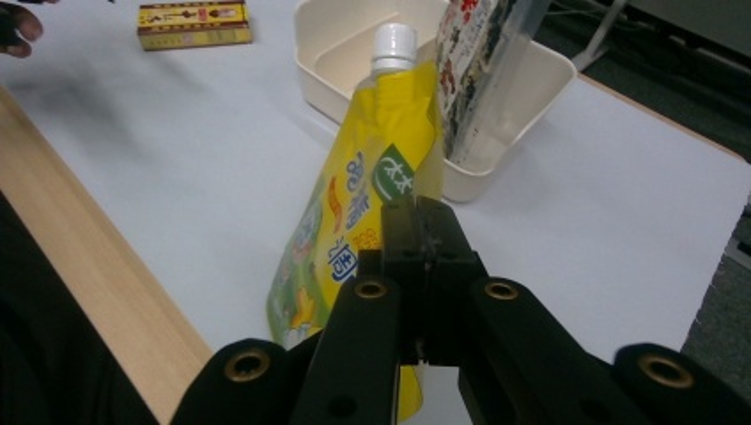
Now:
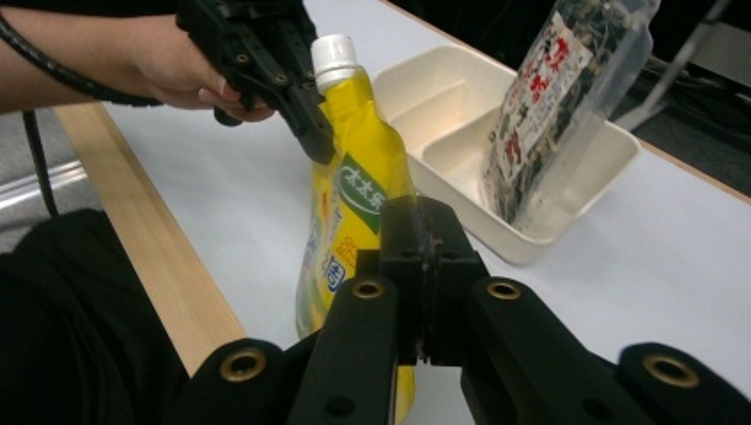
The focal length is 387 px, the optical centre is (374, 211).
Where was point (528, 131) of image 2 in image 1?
[460, 56]
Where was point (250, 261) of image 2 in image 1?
[171, 221]
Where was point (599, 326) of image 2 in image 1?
[541, 256]
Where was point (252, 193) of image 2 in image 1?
[170, 149]
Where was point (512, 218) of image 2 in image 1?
[450, 152]
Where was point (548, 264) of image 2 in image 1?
[490, 200]
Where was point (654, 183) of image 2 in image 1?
[592, 114]
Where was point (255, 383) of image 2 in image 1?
on the gripper
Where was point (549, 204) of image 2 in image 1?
[485, 132]
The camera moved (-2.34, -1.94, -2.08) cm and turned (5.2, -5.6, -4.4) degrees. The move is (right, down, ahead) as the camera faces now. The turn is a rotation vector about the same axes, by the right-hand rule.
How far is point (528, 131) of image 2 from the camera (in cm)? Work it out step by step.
Match in image 1: (460, 56)
Lens distortion: small
With the camera's turn undone = (460, 56) rotated by (-5.2, 5.6, 4.4) degrees = (508, 100)
Disparity in y = 100 - 131 = -31 px
Pixels from centre = 100 - 211 = -111 px
Depth = (focal length * move down - pixels from centre * move ahead) / disparity = (387 * (-1.94) - (-111) * (-2.08)) / (-31) = (-750.78 - 230.88) / (-31) = -981.66 / (-31) = 31.7 cm
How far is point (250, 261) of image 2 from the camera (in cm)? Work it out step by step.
Match in image 1: (171, 221)
Lens distortion: small
With the camera's turn undone = (171, 221) rotated by (-5.2, 5.6, 4.4) degrees = (215, 241)
Disparity in x = 215 - 250 = -35 px
Pixels from centre = 215 - 374 = -159 px
Depth = (focal length * move right - pixels from centre * move ahead) / disparity = (387 * (-2.34) - (-159) * (-2.08)) / (-35) = (-905.58 - 330.72) / (-35) = -1236.3 / (-35) = 35.3 cm
